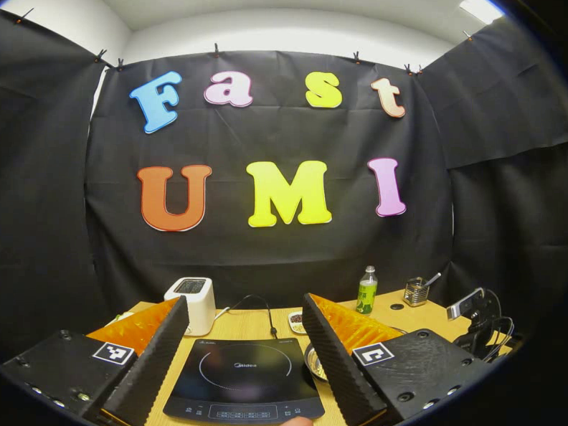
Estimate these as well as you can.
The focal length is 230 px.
Q: Let me know the depth of the spot at pixel (244, 237).
A: 90.0 cm
Q: What is the depth value of the spot at pixel (348, 361)?
A: 7.0 cm
Q: How far into the scene is the spot at pixel (114, 79), counting from the camera?
A: 78.7 cm
